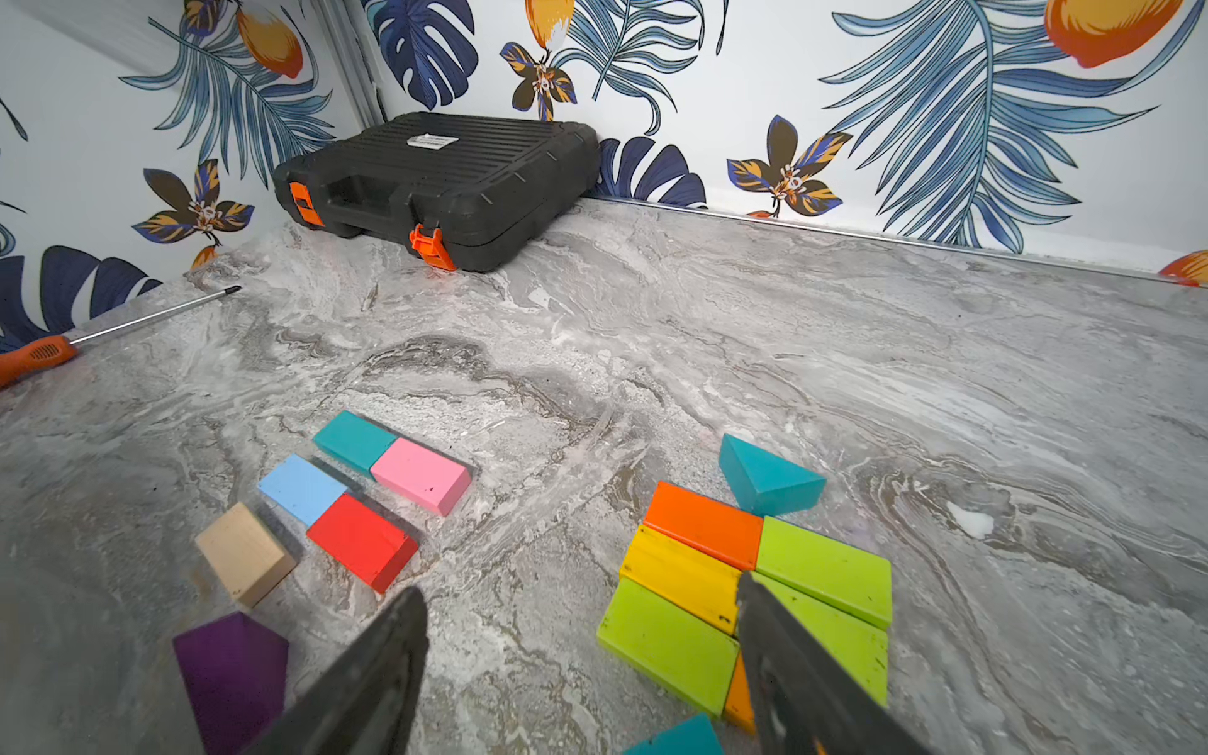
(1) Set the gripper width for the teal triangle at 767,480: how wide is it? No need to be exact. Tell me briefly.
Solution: The teal triangle at 767,480 is approximately 34 mm in width.
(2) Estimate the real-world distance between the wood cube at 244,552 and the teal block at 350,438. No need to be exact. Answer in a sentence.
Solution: A string stretched from the wood cube at 244,552 to the teal block at 350,438 would measure 82 mm.
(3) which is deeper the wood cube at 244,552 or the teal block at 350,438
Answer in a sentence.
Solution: Looking at the wood cube at 244,552 and the teal block at 350,438, the one further back is the teal block.
